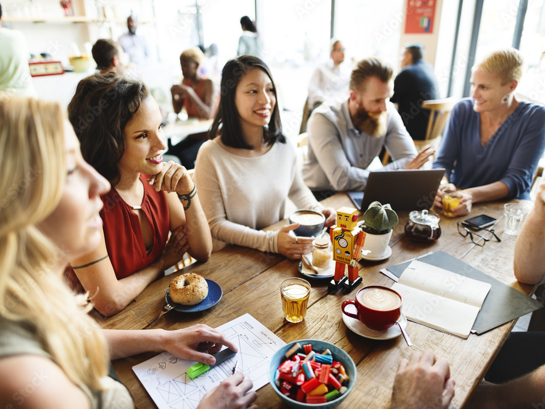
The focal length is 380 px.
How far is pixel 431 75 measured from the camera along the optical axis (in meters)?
4.09

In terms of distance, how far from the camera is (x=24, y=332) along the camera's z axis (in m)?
0.60

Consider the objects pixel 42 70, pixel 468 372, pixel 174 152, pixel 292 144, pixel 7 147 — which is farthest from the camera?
pixel 42 70

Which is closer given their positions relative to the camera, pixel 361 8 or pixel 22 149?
pixel 22 149

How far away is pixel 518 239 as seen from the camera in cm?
124

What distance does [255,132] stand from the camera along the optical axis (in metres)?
1.86

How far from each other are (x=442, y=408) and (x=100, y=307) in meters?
0.91

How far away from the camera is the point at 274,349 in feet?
3.06

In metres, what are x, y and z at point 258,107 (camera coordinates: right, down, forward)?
(-0.06, -0.45, 1.75)

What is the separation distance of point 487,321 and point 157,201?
1158 millimetres

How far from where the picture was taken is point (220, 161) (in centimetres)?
172

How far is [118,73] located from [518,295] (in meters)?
1.49

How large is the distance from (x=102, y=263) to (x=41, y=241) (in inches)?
21.2

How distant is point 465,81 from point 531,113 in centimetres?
334

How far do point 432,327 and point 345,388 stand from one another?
0.37 metres

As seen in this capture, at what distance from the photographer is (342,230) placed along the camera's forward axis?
1133 millimetres

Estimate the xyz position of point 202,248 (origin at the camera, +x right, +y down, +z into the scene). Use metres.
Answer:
(-0.26, 0.16, 1.39)

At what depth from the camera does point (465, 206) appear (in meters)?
1.70

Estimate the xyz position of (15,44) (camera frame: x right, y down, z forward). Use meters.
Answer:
(-2.32, -1.44, 3.35)

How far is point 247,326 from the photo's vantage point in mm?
1010

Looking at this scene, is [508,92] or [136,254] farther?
[508,92]

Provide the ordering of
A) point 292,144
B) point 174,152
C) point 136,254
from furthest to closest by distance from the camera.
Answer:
1. point 174,152
2. point 292,144
3. point 136,254
